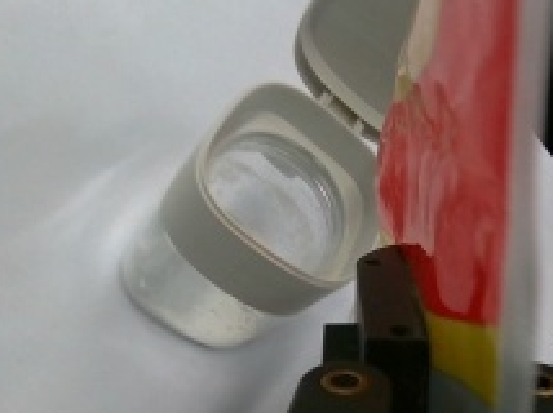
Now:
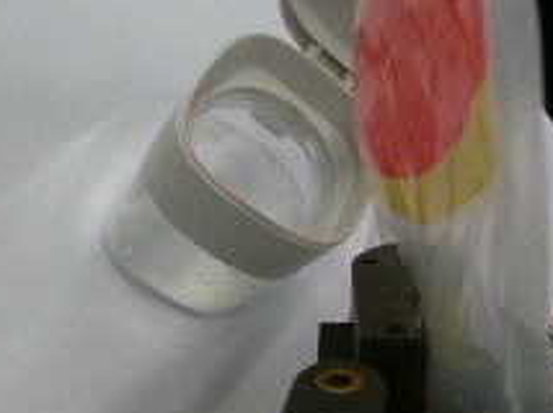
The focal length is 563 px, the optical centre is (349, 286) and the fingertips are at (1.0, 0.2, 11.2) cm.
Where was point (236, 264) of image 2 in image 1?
[247, 300]
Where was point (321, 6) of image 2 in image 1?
[333, 57]
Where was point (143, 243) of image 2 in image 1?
[157, 278]
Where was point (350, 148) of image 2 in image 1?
[359, 190]
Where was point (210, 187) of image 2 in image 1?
[223, 224]
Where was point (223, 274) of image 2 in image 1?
[234, 310]
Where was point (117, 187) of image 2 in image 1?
[135, 223]
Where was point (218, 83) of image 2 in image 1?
[236, 128]
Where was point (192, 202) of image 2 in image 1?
[206, 239]
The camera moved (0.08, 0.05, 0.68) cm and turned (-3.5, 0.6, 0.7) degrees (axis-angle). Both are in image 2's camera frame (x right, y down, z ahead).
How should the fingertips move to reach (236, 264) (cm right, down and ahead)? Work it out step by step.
Same point in image 1: (247, 300)
Lens distortion: small
With the camera's turn undone = (247, 300) rotated by (3.5, -0.6, -0.7) degrees = (241, 267)
Disparity in x = 241 - 236 = 5 px, too small to triangulate
Depth ≈ 20.6 cm
Right of the camera = (x - centre x) * depth / focal length = (236 - 349) * 20.6 / 563 = -4.1 cm
Down from the camera = (y - centre y) * depth / focal length = (264 - 286) * 20.6 / 563 = -0.8 cm
Offset = (right, down, depth) - fingertips = (-4.1, -0.8, 20.6) - (1.0, 0.2, 11.2) = (-5.1, -1.0, 9.4) cm
Between the fingers? no
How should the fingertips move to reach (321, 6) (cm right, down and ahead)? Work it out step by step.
Same point in image 1: (333, 57)
Lens distortion: small
With the camera's turn undone = (333, 57) rotated by (3.5, -0.6, -0.7) degrees = (323, 16)
Disparity in y = 16 - 6 = 10 px
Pixels from centre = 16 - 286 = -270 px
Depth = (focal length * move down - pixels from centre * move ahead) / disparity = (563 * 0.05 - (-270) * 0.68) / 10 = (28.15 - (-183.6)) / 10 = 211.75 / 10 = 21.2 cm
Right of the camera ≈ -1.0 cm
Down from the camera ≈ -10.7 cm
Offset = (right, down, depth) - fingertips = (-1.0, -10.7, 21.2) - (1.0, 0.2, 11.2) = (-2.0, -10.9, 10.0) cm
Between the fingers? no
